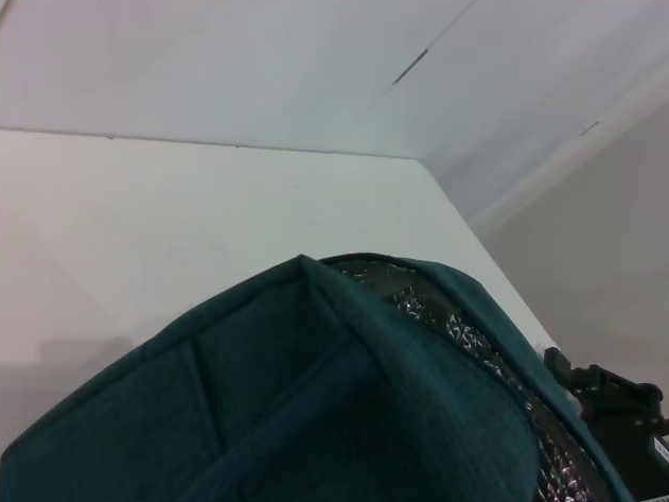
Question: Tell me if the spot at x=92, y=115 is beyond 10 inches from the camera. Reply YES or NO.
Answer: YES

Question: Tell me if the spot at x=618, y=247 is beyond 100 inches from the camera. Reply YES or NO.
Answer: NO

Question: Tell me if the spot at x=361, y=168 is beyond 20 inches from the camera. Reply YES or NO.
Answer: YES

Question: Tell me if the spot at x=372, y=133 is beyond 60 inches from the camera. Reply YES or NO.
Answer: NO

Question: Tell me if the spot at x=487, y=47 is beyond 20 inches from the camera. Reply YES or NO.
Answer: YES

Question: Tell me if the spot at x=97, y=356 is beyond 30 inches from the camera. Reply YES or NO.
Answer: NO

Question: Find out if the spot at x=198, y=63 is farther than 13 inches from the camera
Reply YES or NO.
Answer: YES

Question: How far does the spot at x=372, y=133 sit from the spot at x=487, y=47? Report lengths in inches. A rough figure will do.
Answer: 6 inches

